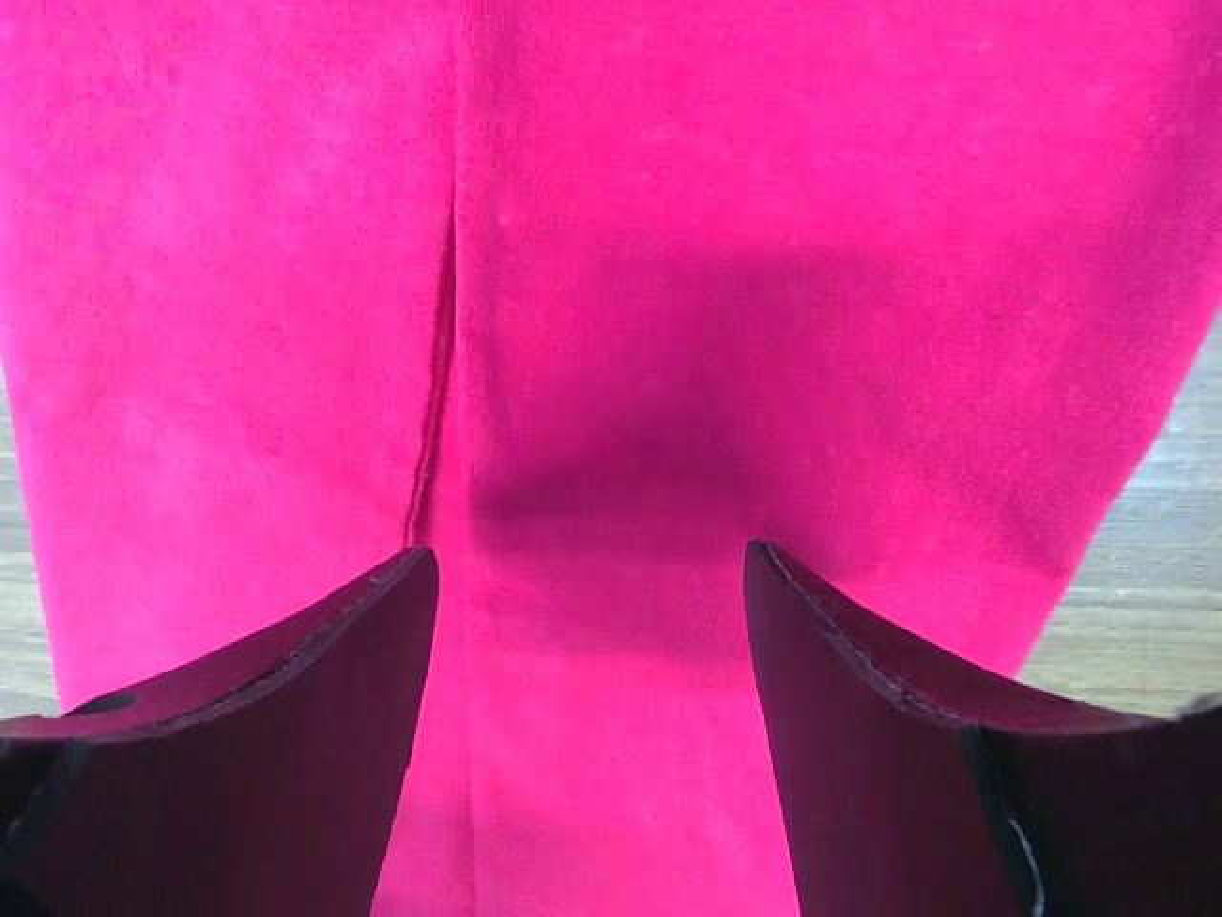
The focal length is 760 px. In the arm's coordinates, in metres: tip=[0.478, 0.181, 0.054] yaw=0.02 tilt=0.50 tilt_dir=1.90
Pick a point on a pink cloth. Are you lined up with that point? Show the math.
Pink cloth: at (592, 295)
Where the gripper would land: (600, 531)
Offset right in the picture ≈ -0.001 m
Offset up in the picture ≈ 0.050 m
Picture right, in the arm's axes = (cos(yaw), sin(yaw)) = (cos(0.02), sin(0.02)) = (1.000, 0.020)
Picture up, in the arm's axes = (-sin(yaw), cos(yaw)) = (-0.020, 1.000)
Move = offset right · picture right + offset up · picture up = -0.001 · (1.000, 0.020) + 0.050 · (-0.020, 1.000) = (-0.002, 0.050) m
Target = tip + move = (0.478, 0.181) + (-0.002, 0.050) = (0.476, 0.231) m
Distance to move = √((-0.002)² + 0.050²) = 0.050 m
Lined up (within 0.02 m)? 0.050 ≥ 0.02, so no
